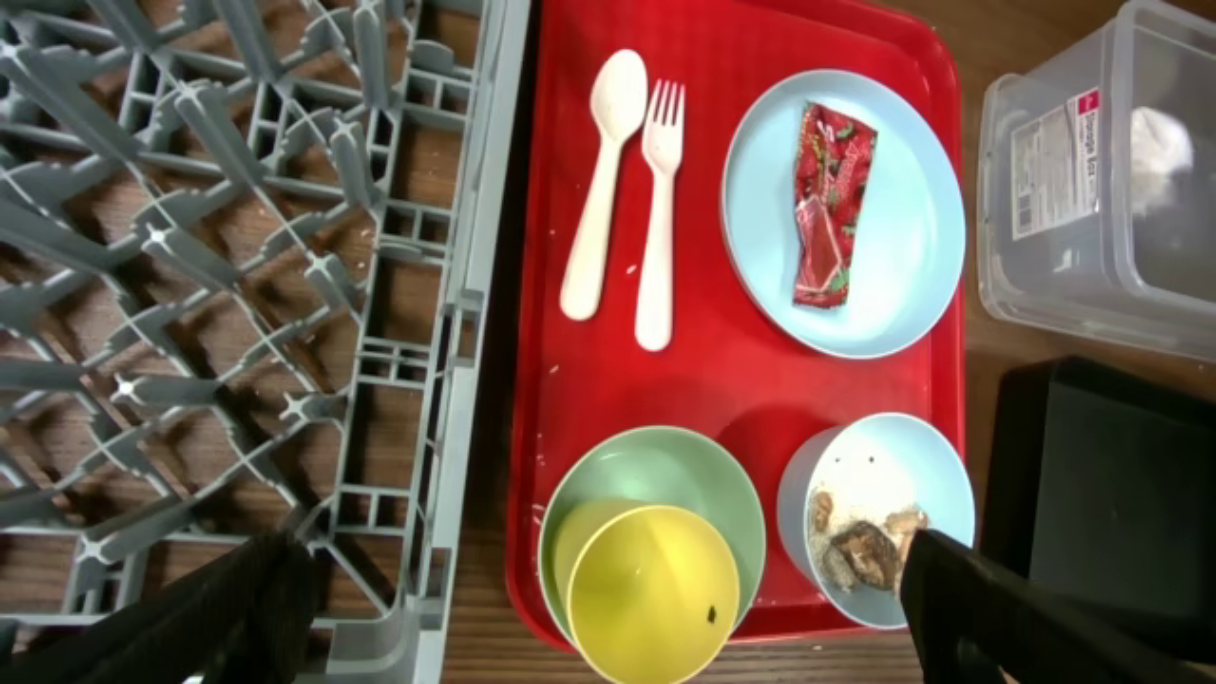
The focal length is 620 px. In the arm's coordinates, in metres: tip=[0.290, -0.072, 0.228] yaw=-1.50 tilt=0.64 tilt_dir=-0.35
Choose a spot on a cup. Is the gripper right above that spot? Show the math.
Cup: at (654, 589)
Going straight down, the gripper lands at: (471, 458)
Gap right in the image ≈ 0.092 m
Gap up in the image ≈ -0.066 m
Image right, in the arm's axes = (cos(yaw), sin(yaw)) = (cos(-1.50), sin(-1.50)) = (0.071, -0.997)
Image up, in the arm's axes = (-sin(yaw), cos(yaw)) = (0.997, 0.071)
Move = gap right × image right + gap up × image up = 0.092 × (0.071, -0.997) + (-0.066) × (0.997, 0.071) = (-0.059, -0.096) m
Target = tip + move = (0.290, -0.072) + (-0.059, -0.096) = (0.231, -0.168) m
Length of the move = √((-0.059)² + (-0.096)²) = 0.113 m
Lined up (within 0.02 m)? 0.113 ≥ 0.02, so no
